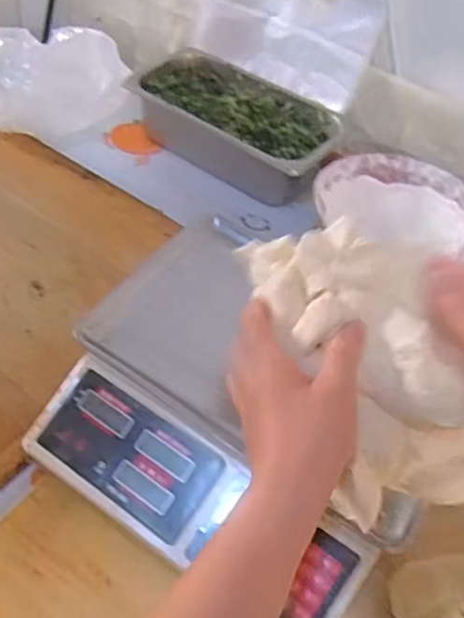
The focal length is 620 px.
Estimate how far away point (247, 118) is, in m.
0.886
